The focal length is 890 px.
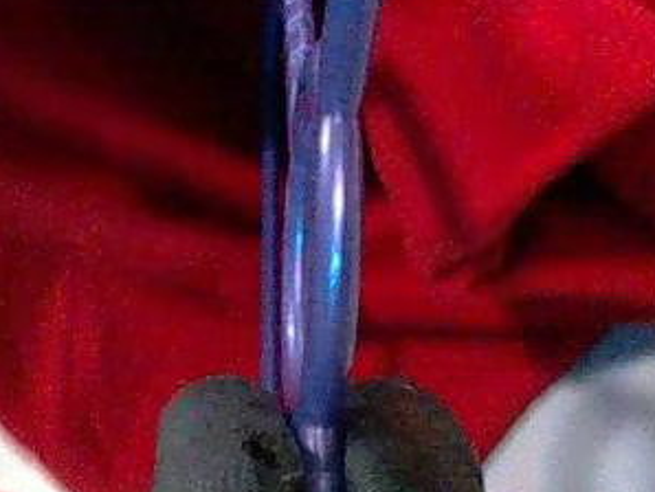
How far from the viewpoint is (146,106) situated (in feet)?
0.638

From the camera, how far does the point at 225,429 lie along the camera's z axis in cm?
7.8

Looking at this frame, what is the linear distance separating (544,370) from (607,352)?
0.63 inches

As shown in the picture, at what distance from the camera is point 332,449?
0.087 meters

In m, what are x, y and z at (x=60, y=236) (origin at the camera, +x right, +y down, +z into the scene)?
(-0.061, -0.002, 0.200)

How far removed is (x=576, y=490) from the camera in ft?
0.632

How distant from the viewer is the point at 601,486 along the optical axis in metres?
0.189

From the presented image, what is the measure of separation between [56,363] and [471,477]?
0.157m

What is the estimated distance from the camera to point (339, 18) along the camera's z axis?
88 millimetres

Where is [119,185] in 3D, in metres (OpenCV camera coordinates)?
(-0.047, -0.013, 0.199)

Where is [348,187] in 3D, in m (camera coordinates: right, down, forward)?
(0.002, -0.006, 0.091)

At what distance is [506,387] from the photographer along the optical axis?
0.742 ft

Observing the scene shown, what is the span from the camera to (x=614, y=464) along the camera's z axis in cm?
19.1

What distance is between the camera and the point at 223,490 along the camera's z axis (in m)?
0.069
